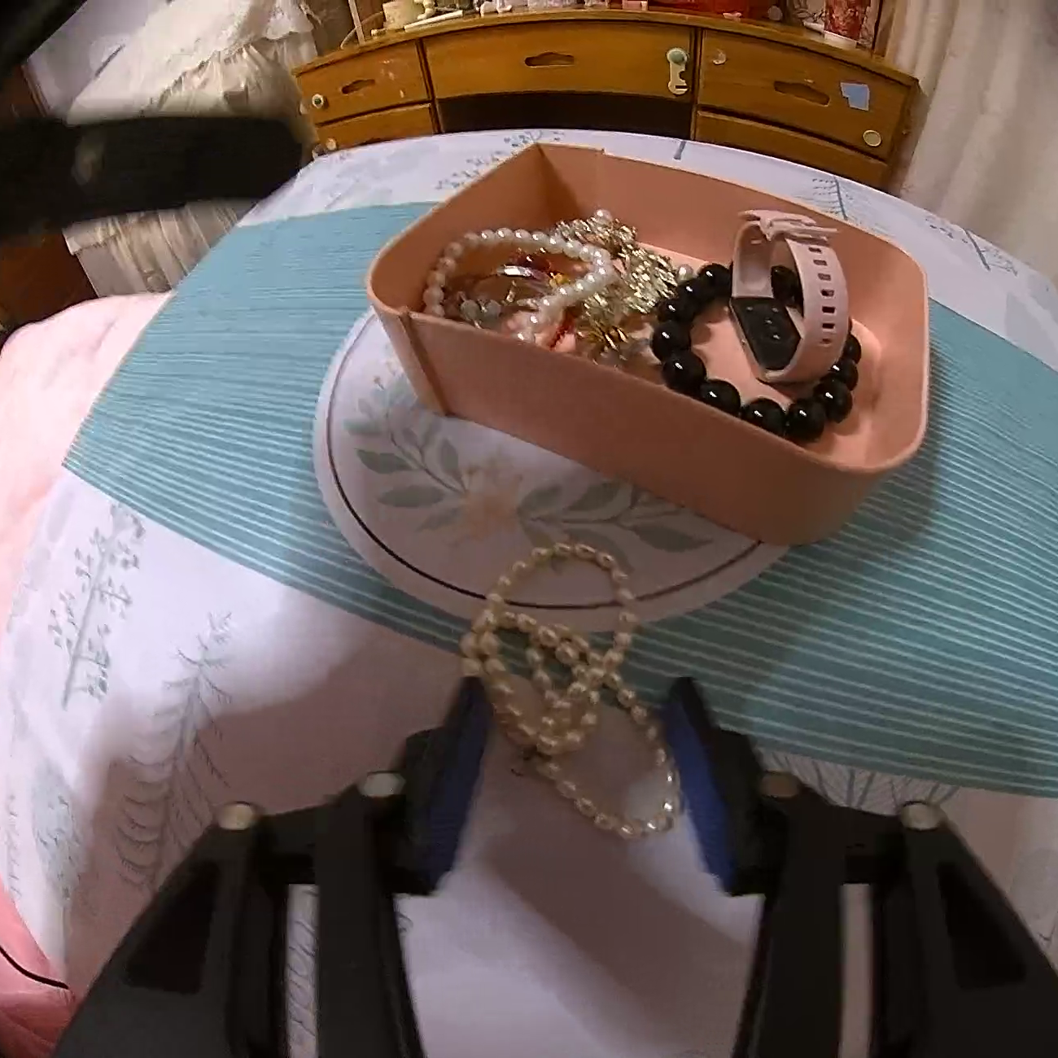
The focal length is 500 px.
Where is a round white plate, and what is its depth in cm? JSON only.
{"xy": [421, 481], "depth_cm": 15.7}
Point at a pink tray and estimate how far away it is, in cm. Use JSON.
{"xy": [623, 424], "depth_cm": 12.5}
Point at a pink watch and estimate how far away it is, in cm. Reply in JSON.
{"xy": [804, 285], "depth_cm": 11.7}
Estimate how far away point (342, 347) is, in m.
0.186
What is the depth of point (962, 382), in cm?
16.5
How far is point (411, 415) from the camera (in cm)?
16.8
